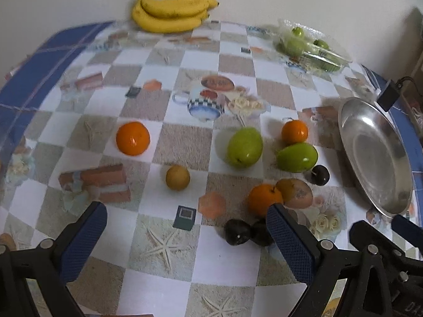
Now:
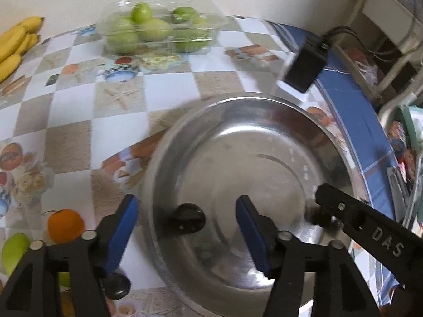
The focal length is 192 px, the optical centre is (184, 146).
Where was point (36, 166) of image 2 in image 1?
[252, 96]
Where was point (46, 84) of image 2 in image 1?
[241, 51]
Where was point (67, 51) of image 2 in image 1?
[243, 36]
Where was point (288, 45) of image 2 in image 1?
[374, 85]
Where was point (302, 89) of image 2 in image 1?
[386, 109]
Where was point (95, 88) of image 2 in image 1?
[284, 69]
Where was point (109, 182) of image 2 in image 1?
[309, 120]
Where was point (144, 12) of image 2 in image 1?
[301, 34]
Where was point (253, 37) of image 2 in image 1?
[356, 74]
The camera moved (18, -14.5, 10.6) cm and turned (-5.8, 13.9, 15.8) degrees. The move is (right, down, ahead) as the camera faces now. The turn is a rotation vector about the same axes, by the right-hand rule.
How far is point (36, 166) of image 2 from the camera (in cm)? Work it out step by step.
Match in image 1: (252, 96)
Lens distortion: too large to triangulate
Estimated depth ~ 17.4 cm
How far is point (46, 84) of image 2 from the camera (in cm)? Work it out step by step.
Match in image 1: (241, 51)
Lens distortion: too large to triangulate
Estimated depth ~ 22.6 cm
